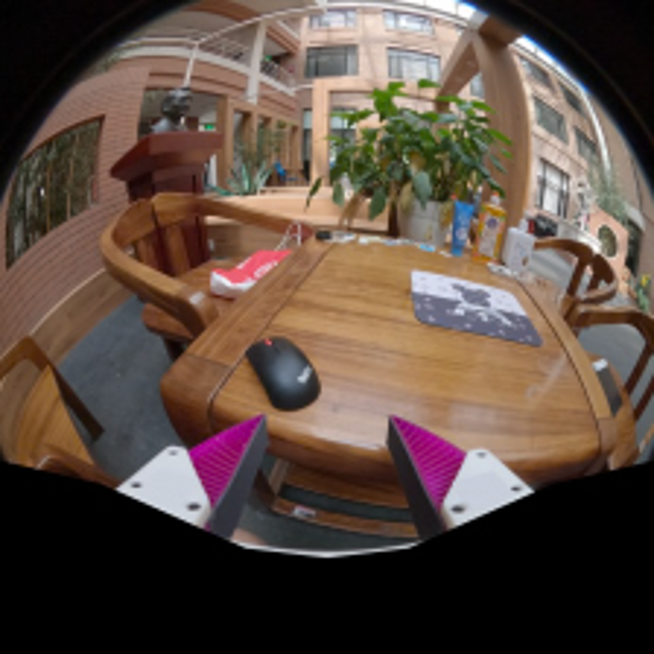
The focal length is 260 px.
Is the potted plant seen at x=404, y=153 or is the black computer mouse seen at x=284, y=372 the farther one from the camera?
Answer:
potted plant
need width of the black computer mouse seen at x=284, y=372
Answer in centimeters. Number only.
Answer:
5.0
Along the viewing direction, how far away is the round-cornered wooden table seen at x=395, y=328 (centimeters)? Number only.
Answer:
35.3
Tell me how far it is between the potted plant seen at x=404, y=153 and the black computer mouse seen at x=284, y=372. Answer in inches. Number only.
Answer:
41.7
